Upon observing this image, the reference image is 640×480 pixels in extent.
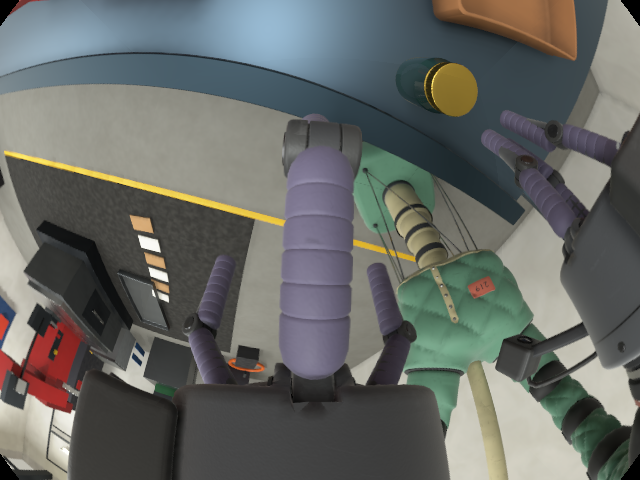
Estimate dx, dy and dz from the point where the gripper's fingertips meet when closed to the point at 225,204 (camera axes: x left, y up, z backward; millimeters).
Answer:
(578, 215, -1216)

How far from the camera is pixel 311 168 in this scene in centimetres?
4.1

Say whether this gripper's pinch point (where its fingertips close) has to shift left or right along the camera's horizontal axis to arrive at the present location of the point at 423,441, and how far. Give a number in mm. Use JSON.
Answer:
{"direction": "right", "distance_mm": 29}

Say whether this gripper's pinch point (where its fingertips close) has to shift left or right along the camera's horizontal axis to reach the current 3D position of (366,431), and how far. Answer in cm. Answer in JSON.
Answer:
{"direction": "right", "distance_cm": 1.6}

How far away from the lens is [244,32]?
0.168 m

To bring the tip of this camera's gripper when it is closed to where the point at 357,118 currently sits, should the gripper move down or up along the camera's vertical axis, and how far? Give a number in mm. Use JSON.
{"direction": "up", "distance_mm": 122}

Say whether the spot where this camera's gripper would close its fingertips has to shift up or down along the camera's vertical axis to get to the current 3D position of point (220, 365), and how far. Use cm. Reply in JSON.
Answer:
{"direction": "down", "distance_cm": 6.0}

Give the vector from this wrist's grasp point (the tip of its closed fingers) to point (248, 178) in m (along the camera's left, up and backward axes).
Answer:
(0.399, 0.345, -1.116)

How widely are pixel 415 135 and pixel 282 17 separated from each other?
199 mm

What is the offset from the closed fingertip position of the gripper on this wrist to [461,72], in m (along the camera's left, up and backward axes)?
(-0.129, 0.137, -0.004)

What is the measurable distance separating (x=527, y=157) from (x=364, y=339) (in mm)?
3020

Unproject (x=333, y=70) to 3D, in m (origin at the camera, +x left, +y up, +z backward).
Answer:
(-0.015, 0.185, -0.206)

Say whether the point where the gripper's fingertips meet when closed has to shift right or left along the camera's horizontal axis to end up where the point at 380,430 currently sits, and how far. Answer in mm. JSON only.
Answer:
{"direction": "right", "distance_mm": 19}

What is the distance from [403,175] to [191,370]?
12.966ft

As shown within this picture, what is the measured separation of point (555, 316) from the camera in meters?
1.024

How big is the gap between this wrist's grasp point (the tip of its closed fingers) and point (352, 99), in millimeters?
162

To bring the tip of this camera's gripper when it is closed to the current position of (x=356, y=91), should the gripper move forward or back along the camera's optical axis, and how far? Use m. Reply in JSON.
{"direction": "forward", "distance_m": 0.092}

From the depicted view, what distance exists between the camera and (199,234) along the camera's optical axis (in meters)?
1.488

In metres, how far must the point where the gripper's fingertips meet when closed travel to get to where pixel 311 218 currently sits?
0.092

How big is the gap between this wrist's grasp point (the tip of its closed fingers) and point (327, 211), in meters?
0.091
